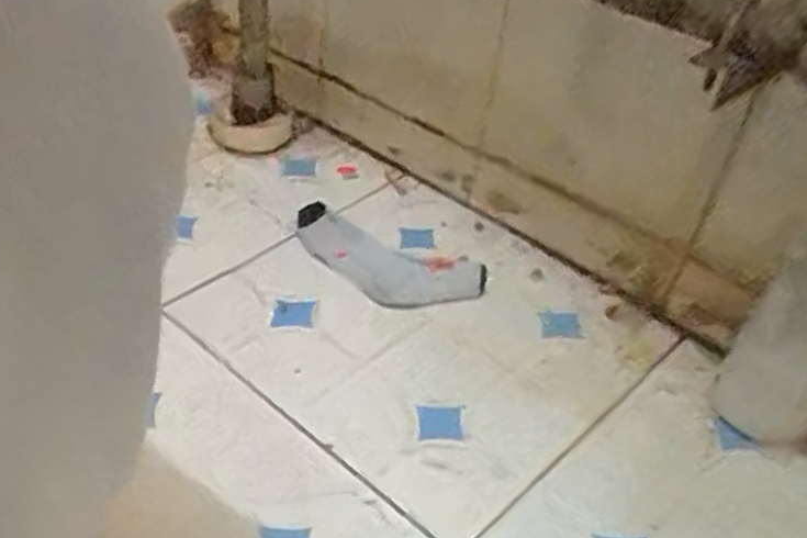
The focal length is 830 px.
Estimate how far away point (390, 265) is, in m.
0.672
